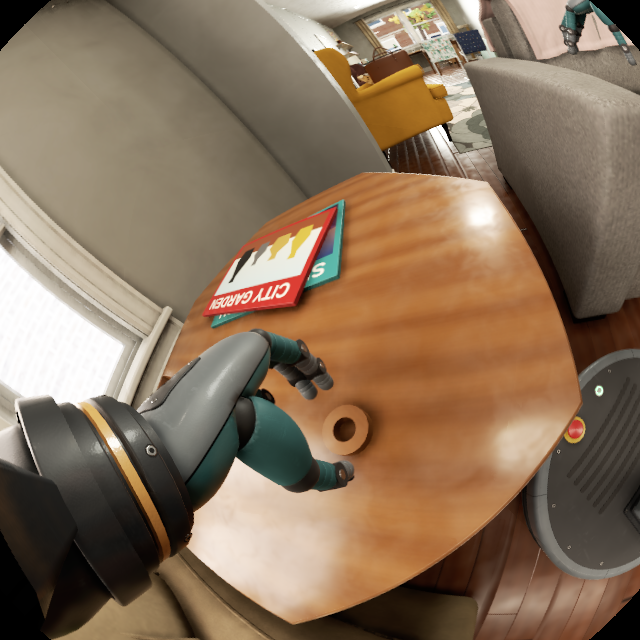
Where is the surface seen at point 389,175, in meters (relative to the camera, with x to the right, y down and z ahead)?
(0.131, -0.273, 0.411)

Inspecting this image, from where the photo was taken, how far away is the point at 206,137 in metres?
0.850

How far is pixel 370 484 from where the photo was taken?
16.4 centimetres

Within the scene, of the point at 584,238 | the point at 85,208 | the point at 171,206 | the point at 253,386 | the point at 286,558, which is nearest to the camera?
the point at 253,386

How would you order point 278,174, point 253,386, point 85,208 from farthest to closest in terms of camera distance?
point 278,174 > point 85,208 > point 253,386

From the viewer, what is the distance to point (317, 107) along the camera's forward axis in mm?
917

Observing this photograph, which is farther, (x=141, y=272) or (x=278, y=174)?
(x=278, y=174)

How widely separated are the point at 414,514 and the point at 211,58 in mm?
1662

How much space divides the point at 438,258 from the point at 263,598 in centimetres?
39.8

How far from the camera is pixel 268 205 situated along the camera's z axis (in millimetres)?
1145

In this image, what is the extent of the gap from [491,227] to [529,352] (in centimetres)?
15.2

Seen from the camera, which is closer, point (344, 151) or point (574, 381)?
point (574, 381)

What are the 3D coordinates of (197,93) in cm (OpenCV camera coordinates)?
(-61.1, -113.0, 78.6)

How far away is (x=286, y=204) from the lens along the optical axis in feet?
4.130

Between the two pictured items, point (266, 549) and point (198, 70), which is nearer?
point (266, 549)

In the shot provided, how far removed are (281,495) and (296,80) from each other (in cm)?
142.6

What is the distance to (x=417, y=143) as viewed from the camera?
1.610m

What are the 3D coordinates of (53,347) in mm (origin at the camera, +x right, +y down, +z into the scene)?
(-1797, 185, 1005)

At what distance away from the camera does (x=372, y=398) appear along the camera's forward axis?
20.7 centimetres

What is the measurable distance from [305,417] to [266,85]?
55.08 inches

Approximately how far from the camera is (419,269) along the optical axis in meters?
0.253

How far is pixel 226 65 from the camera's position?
72.5 centimetres

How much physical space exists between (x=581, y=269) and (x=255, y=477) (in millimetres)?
739
